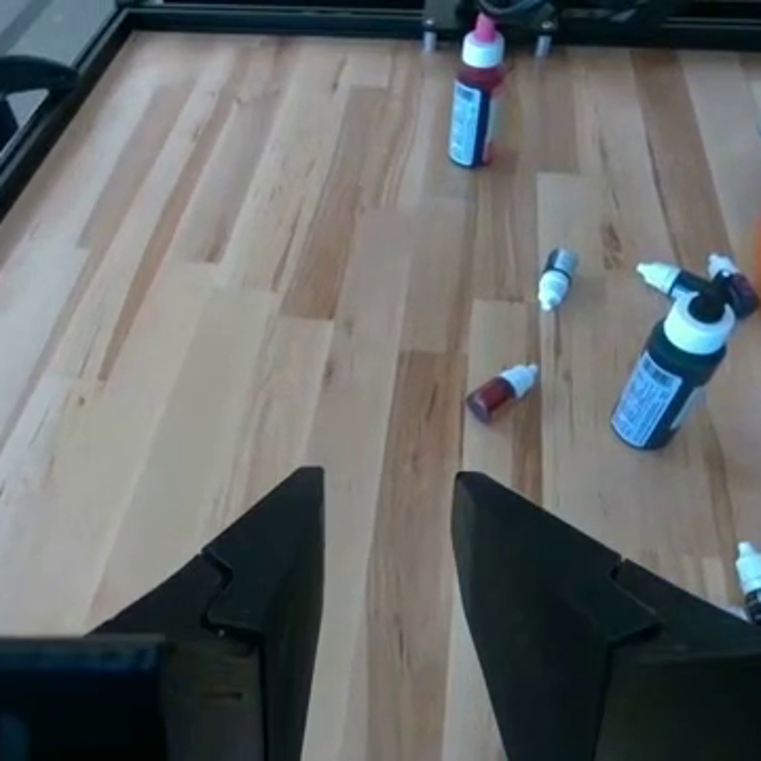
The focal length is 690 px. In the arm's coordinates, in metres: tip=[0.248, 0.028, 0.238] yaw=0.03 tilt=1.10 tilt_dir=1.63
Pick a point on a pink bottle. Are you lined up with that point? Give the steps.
Pink bottle: at (483, 51)
Where the gripper would land if lowered vertically: below the image
Gap right in the image ≈ 0.082 m
Gap up in the image ≈ 0.429 m
Image right, in the arm's axes = (cos(yaw), sin(yaw)) = (cos(0.03), sin(0.03)) = (1.000, 0.030)
Image up, in the arm's axes = (-sin(yaw), cos(yaw)) = (-0.030, 1.000)
Move = gap right * image right + gap up * image up = 0.082 * (1.000, 0.030) + 0.429 * (-0.030, 1.000) = (0.069, 0.431) m
Target = tip + move = (0.248, 0.028) + (0.069, 0.431) = (0.317, 0.459) m
Length of the move = sqrt(0.069^2 + 0.431^2) = 0.436 m
Lined up (within 0.02 m)? 0.436 >= 0.02, so no
